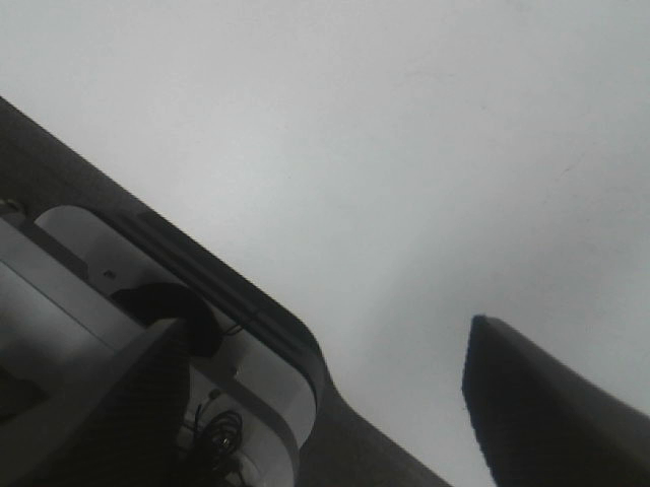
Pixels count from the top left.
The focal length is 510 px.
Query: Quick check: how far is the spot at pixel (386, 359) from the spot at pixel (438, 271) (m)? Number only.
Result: 0.061
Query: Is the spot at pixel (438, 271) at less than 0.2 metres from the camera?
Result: no
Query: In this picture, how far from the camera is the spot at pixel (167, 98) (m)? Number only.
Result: 0.315
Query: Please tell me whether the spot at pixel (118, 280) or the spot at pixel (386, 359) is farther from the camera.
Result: spot at pixel (118, 280)
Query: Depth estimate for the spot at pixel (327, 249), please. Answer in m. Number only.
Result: 0.302
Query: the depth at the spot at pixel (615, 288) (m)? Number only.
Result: 0.284
